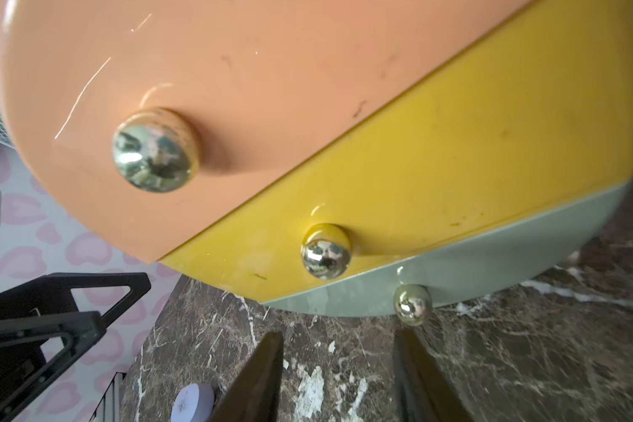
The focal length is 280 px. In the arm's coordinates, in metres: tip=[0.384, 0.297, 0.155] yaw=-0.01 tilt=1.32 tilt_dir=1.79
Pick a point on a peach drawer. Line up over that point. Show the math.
Peach drawer: at (239, 43)
Where the gripper would land: (487, 409)
Offset right in the picture ~ 0.039 m (measured parallel to the ground, though from here the point appears left of the landing spot)
Offset up in the picture ~ 0.028 m
Picture right, in the arm's axes = (cos(yaw), sin(yaw)) = (cos(-0.01), sin(-0.01)) = (1.000, -0.010)
Picture up, in the arm's axes = (-sin(yaw), cos(yaw)) = (0.010, 1.000)
Move = offset right * picture right + offset up * picture up = 0.039 * (1.000, -0.010) + 0.028 * (0.010, 1.000) = (0.039, 0.028) m
New position = tip + move = (0.384, 0.297) + (0.039, 0.028) = (0.423, 0.325) m
Distance to move = sqrt(0.039**2 + 0.028**2) = 0.048 m
Lined up before moving (within 0.02 m)? 0.048 >= 0.02, so no
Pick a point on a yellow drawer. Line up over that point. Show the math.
Yellow drawer: at (479, 160)
Where the gripper would land: (487, 409)
Offset right in the picture ~ 0.065 m (measured parallel to the ground, though from here the point appears left of the landing spot)
Offset up in the picture ~ 0.021 m
Picture right, in the arm's axes = (cos(yaw), sin(yaw)) = (cos(-0.01), sin(-0.01)) = (1.000, -0.010)
Picture up, in the arm's axes = (-sin(yaw), cos(yaw)) = (0.010, 1.000)
Move = offset right * picture right + offset up * picture up = 0.065 * (1.000, -0.010) + 0.021 * (0.010, 1.000) = (0.065, 0.020) m
New position = tip + move = (0.384, 0.297) + (0.065, 0.020) = (0.449, 0.317) m
Distance to move = sqrt(0.065**2 + 0.020**2) = 0.068 m
Lined up before moving (within 0.02 m)? 0.068 >= 0.02, so no
